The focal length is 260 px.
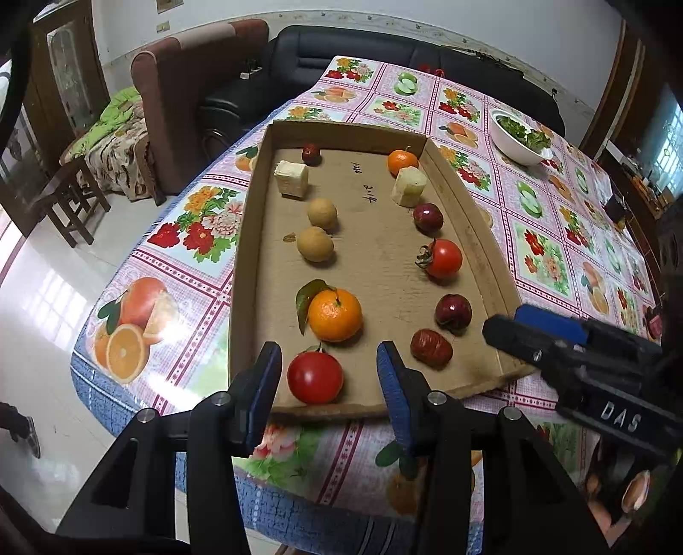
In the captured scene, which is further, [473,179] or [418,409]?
[473,179]

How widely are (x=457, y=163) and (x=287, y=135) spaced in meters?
0.24

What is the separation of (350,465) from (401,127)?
0.44 metres

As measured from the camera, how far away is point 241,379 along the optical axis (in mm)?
89

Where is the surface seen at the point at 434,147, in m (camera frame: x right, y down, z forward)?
(0.133, -0.166, 0.280)

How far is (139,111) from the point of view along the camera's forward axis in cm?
124.2

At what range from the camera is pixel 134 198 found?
1.32 m

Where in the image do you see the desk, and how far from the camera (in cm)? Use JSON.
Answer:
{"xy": [188, 265], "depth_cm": 19.9}

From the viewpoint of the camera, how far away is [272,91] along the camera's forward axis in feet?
3.70

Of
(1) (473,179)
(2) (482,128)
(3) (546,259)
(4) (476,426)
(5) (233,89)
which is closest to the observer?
(4) (476,426)

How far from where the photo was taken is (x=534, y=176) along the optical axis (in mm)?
349

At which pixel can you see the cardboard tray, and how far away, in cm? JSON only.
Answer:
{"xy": [483, 256], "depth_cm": 21.2}

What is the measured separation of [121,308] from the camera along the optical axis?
6.72 inches

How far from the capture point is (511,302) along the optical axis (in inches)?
6.90

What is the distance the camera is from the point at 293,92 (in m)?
1.23

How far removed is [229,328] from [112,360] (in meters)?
0.12

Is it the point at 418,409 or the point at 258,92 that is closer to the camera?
the point at 418,409

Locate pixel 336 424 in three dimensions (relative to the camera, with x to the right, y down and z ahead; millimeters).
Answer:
(5, 90, 147)

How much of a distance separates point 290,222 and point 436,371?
0.17 meters
